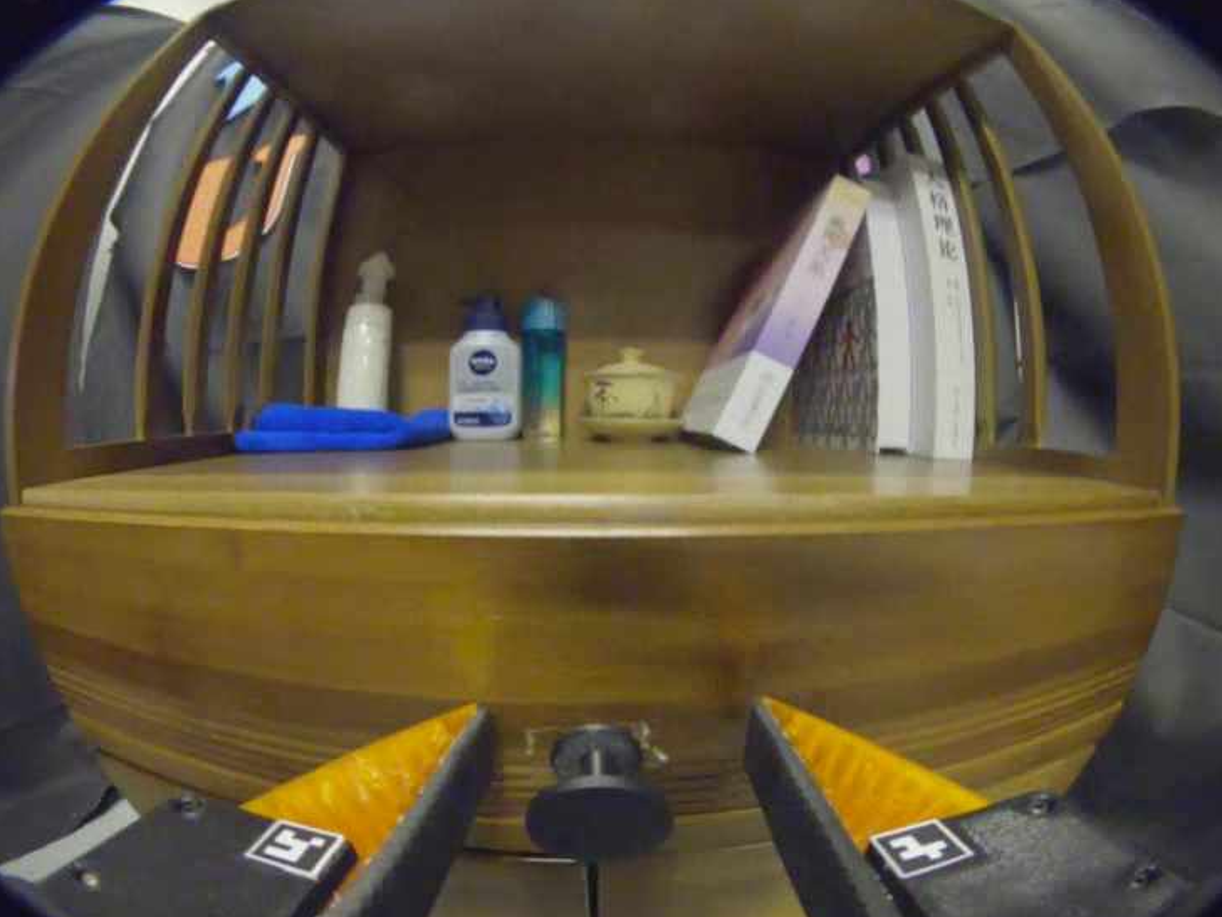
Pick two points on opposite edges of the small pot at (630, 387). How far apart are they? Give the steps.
Physical size ≈ 6.8 cm
Opposite edges: (586, 383), (675, 383)
Apparent size = 675 − 586 = 89 px
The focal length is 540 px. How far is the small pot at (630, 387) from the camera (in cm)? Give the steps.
Depth = focal length × physical size ÷ apparent size = 540 × 6.8 ÷ 89 = 41.3 cm
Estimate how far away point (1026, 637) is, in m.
0.151
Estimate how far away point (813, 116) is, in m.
0.370
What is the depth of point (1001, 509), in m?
0.145
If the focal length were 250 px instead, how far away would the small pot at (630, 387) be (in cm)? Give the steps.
Depth = focal length × physical size ÷ apparent size = 250 × 6.8 ÷ 89 = 19.1 cm
